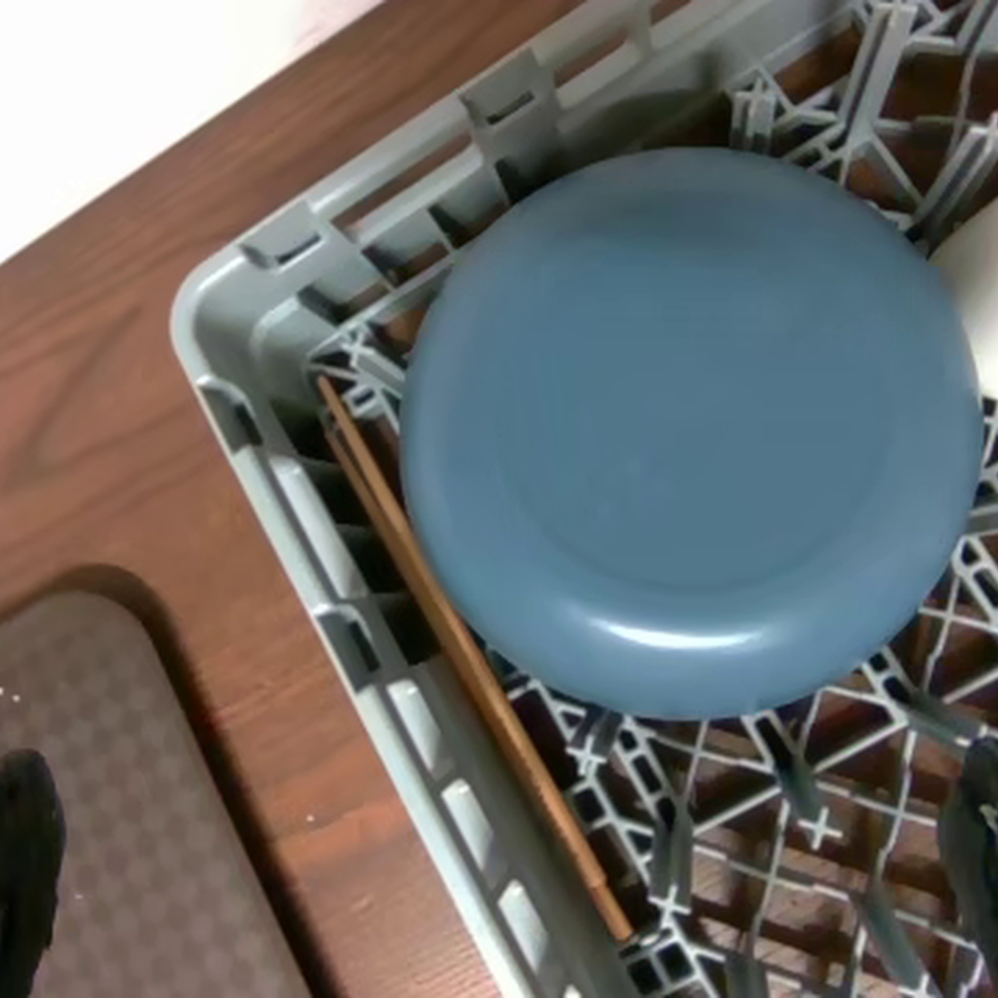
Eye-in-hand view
### how wide the light-blue bowl at <697, 417> is? [inches] Return JSON.
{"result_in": 7.0}

